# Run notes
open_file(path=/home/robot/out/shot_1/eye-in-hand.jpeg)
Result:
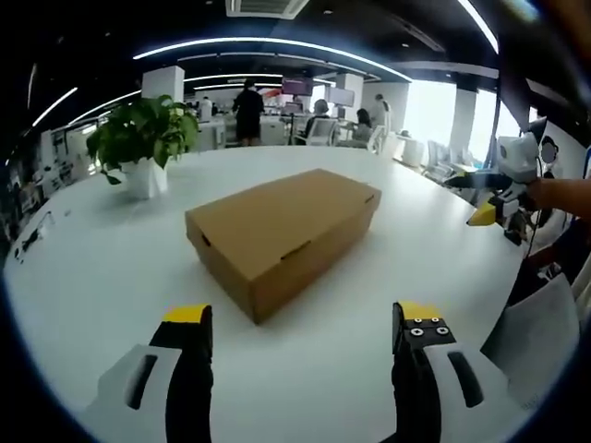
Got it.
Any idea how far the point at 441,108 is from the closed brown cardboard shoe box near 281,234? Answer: 5.66 m
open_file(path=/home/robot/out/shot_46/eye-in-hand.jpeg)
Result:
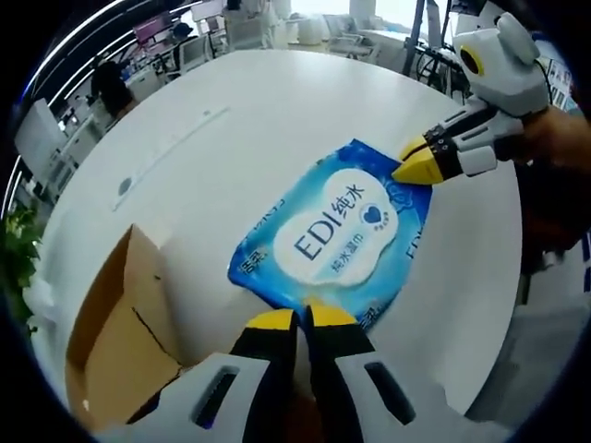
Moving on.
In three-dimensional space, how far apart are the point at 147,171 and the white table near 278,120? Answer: 0.24 m
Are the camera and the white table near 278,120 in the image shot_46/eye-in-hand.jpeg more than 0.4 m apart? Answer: no
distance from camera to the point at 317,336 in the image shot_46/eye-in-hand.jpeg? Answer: 0.07 m
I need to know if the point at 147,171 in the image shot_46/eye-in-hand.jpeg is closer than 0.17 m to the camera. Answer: no
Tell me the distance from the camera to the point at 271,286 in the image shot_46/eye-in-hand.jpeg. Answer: 0.13 m
